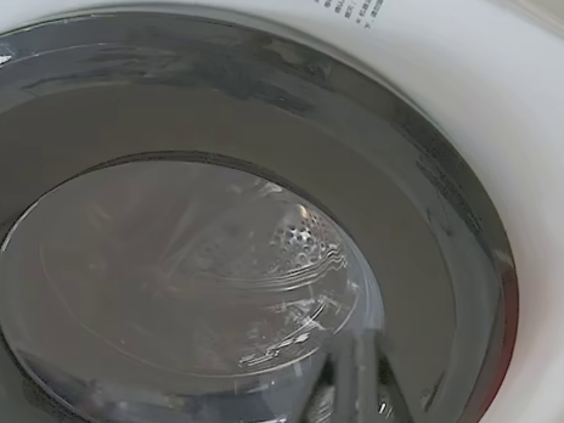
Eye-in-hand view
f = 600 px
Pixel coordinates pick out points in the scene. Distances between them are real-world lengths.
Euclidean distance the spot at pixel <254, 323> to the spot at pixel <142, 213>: 13 cm
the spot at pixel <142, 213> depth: 43 cm
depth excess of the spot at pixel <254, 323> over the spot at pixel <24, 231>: 8 cm
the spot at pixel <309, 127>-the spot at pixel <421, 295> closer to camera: the spot at pixel <309, 127>
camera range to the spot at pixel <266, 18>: 34 cm
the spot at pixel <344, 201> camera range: 37 cm
